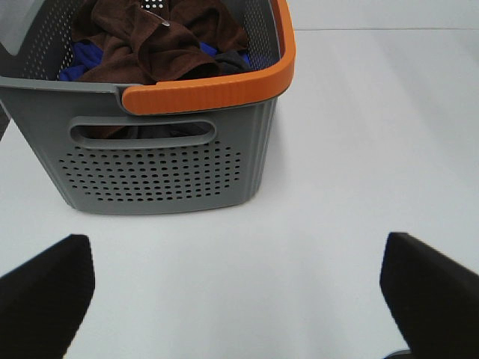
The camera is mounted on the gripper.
Query: how much to nudge the hand left or right for the blue cloth at column 87, row 54
[A] right by 182 millimeters
[B] left by 182 millimeters
Result: B
Query: Sideways move to line up with the grey basket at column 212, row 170, please.
[A] right by 22 millimeters
[B] left by 22 millimeters
Result: B
